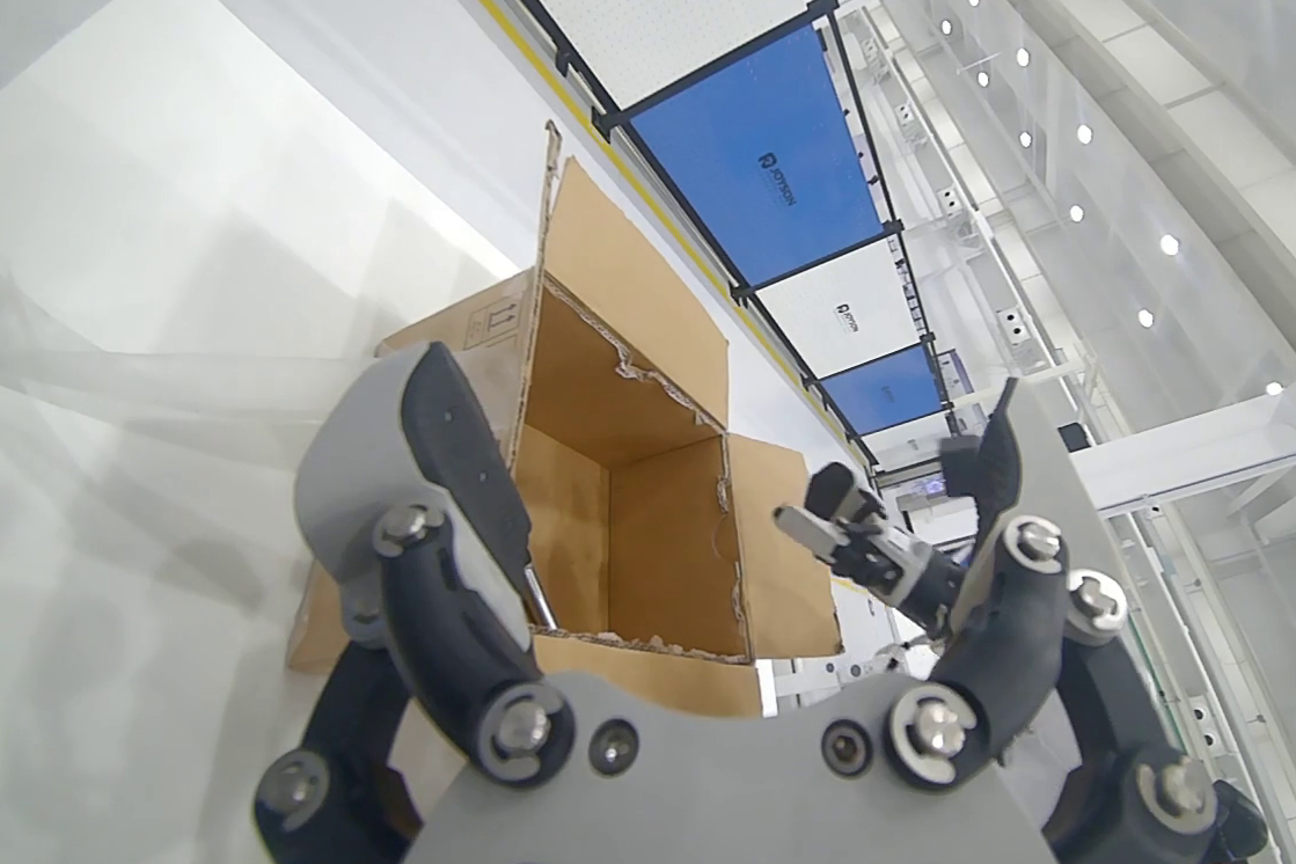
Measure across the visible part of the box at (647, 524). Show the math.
Physical size: about 39.2 cm
Edges: (494, 286), (759, 698)
Size in pixels = sqrt((759 - 494)^2 + (698 - 286)^2) = 490 px
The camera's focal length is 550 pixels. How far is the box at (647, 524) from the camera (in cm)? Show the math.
Distance from the camera = focal length * physical size / size in pixels = 550 * 39.2 / 490 = 44.0 cm
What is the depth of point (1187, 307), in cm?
537.7
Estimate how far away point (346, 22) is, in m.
1.395
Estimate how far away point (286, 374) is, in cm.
36.4
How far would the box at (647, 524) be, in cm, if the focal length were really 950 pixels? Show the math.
Distance from the camera = focal length * physical size / size in pixels = 950 * 39.2 / 490 = 76.0 cm
